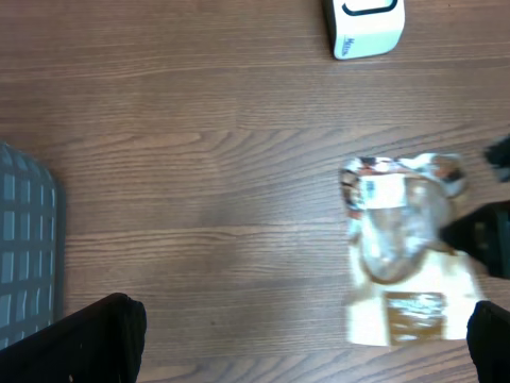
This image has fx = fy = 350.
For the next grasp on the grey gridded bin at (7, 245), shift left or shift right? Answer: Left.
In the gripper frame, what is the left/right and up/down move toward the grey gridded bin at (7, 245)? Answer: 26.7 cm to the left; 10.4 cm down.
